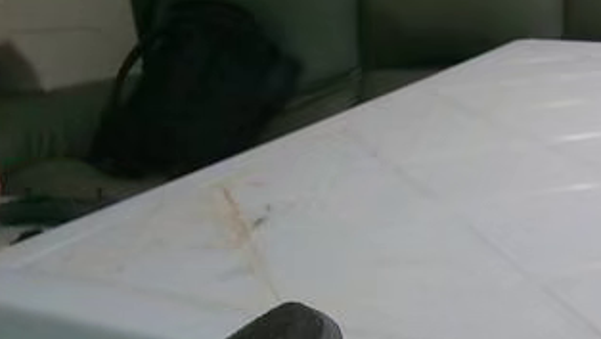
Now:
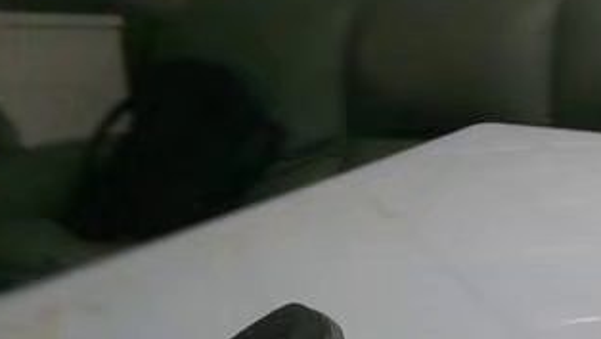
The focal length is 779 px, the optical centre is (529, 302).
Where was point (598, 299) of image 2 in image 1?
out of view
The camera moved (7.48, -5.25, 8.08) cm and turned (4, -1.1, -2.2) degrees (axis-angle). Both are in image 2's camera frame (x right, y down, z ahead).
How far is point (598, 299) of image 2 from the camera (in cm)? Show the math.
In image 1: out of view, so can't triangulate
Depth ≈ 43.5 cm
